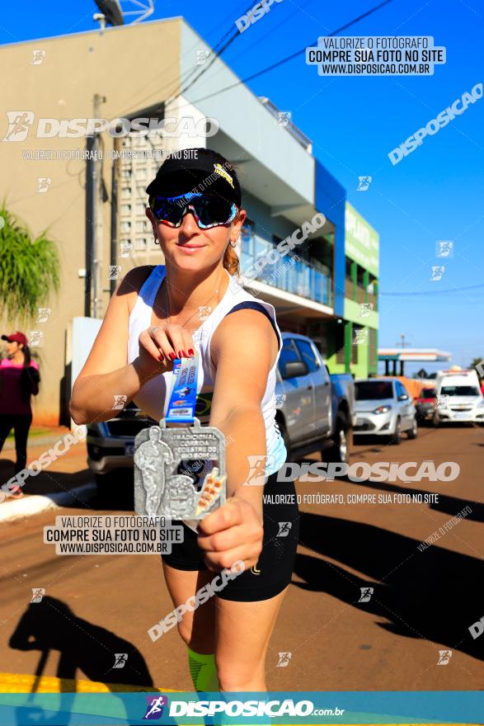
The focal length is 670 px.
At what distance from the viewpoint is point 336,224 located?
29344 mm

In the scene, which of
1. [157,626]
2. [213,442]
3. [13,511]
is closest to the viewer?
[213,442]

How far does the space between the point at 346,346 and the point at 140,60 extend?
20.2 m

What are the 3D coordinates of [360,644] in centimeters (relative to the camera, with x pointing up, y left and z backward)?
(-166, -70, -394)

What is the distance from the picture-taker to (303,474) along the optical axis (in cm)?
1085

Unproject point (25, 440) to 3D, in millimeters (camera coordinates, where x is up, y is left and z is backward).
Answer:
(-962, 2695, -8352)

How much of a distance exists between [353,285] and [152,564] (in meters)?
30.9

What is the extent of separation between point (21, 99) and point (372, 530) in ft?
45.6

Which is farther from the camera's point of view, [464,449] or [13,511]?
[464,449]

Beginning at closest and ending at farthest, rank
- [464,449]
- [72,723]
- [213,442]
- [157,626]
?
[213,442]
[72,723]
[157,626]
[464,449]

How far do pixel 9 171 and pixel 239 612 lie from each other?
16075 millimetres

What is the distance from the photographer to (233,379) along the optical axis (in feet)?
4.58

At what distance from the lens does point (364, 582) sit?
511 centimetres

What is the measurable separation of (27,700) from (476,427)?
2139 cm

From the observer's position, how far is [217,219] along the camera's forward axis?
157cm

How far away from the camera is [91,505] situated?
802 cm

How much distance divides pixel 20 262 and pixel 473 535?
37.5ft

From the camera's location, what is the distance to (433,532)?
681cm

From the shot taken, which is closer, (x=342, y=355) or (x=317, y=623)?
(x=317, y=623)

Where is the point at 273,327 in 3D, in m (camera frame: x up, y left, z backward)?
(0.09, -0.08, -1.64)

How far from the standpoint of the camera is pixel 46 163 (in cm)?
1590

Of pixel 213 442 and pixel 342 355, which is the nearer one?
pixel 213 442

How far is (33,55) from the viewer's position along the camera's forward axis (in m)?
16.0
